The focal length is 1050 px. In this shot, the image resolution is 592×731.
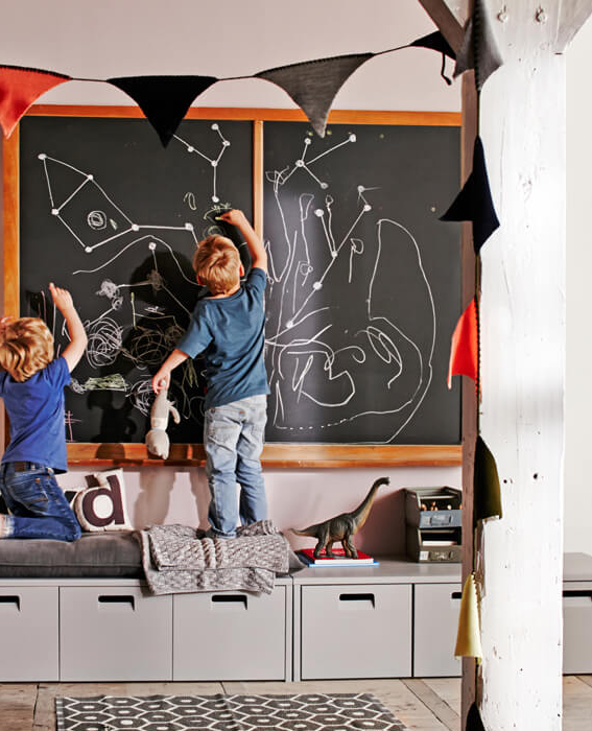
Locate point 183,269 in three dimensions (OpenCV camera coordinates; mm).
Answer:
(-440, -372, 4109)

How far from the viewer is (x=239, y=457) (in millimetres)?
3995

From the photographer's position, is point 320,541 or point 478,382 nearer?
point 478,382

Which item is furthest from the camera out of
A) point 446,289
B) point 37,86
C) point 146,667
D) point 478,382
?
point 446,289

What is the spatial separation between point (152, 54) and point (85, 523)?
6.00 ft

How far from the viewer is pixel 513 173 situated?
2.30 metres

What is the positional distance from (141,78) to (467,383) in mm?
1250

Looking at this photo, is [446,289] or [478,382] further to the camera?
[446,289]

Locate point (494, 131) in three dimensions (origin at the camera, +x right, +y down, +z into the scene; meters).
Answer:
(0.43, -0.50, 2.29)

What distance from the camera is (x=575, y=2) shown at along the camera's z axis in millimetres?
2278

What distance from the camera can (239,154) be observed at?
414 centimetres

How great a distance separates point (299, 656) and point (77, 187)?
196 centimetres

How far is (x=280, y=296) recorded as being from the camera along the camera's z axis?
4156 millimetres

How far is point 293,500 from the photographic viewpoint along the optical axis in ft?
13.7

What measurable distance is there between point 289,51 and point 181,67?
1.42 ft

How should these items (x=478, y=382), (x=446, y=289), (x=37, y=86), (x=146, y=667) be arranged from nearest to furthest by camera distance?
(x=478, y=382), (x=37, y=86), (x=146, y=667), (x=446, y=289)

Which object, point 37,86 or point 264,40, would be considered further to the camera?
point 264,40

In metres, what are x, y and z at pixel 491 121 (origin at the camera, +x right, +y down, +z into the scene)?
(0.42, -0.52, 2.29)

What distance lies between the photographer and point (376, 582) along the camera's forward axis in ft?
12.2

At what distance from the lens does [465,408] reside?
2422mm

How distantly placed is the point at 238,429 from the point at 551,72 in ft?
6.66

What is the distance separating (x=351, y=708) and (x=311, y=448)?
1.12 meters

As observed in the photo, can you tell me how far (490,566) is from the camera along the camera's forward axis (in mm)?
2294
